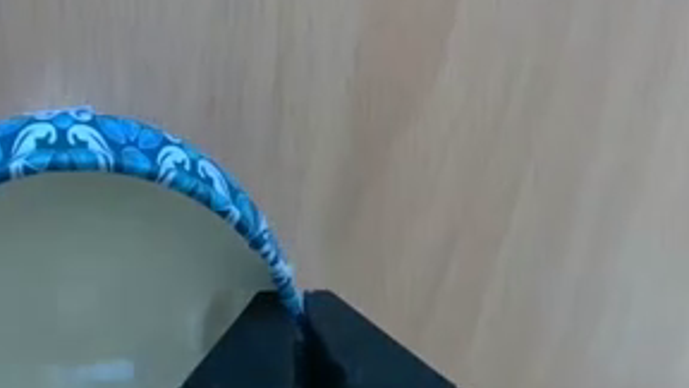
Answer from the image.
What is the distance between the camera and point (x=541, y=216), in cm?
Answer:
15.4 centimeters
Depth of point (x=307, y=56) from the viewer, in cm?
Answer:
12.7 centimeters
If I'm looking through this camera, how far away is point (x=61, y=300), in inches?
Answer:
3.8 inches
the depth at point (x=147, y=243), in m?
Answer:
0.098 meters
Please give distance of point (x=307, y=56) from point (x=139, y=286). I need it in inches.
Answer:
1.9 inches
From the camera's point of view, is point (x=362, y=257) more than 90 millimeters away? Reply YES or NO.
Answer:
YES
